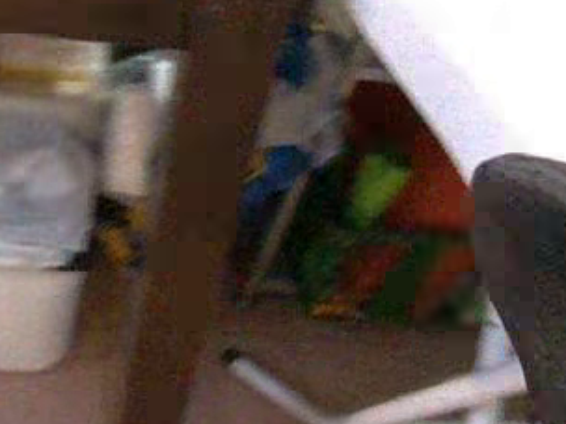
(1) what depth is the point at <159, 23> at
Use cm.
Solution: 43.4 cm.
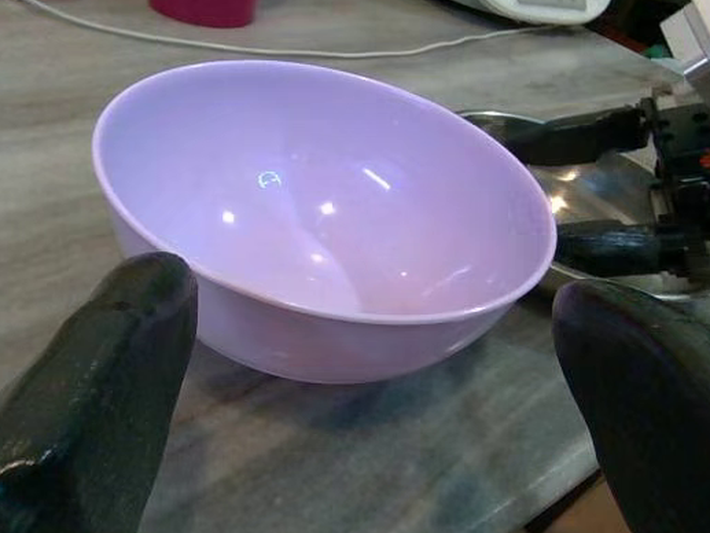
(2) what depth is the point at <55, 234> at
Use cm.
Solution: 20.7 cm.
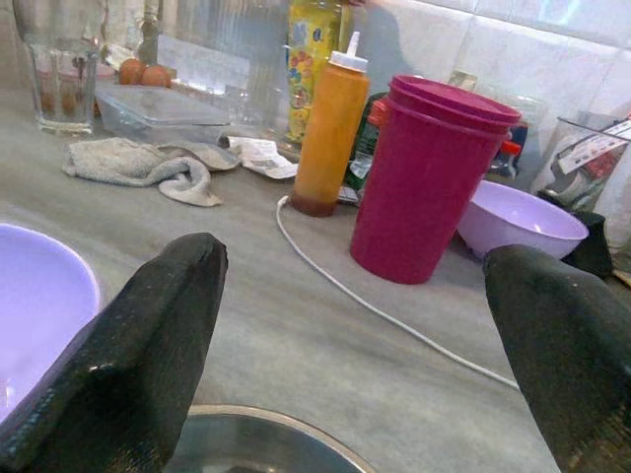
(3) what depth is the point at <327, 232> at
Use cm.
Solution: 40.5 cm.
